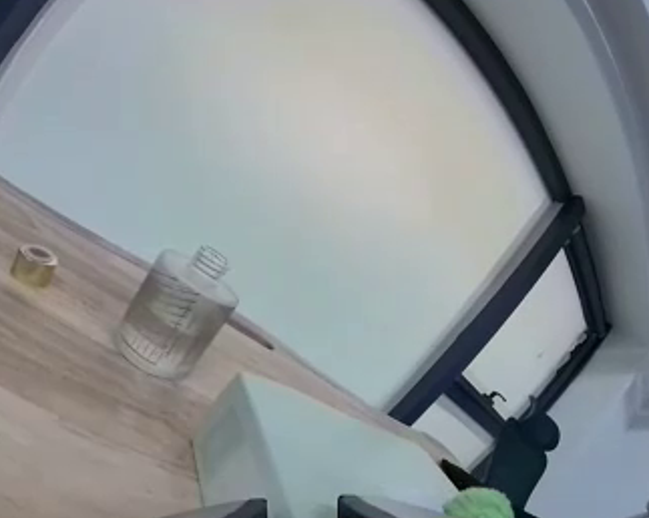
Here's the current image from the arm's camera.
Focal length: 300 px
Estimate how far from the lens the spot at pixel (85, 436) is.
Answer: 10 centimeters
What's the z-distance of the spot at pixel (215, 173) from the camera?
Answer: 74 centimeters
The spot at pixel (515, 125) is how far from the camera?
Answer: 97 centimeters
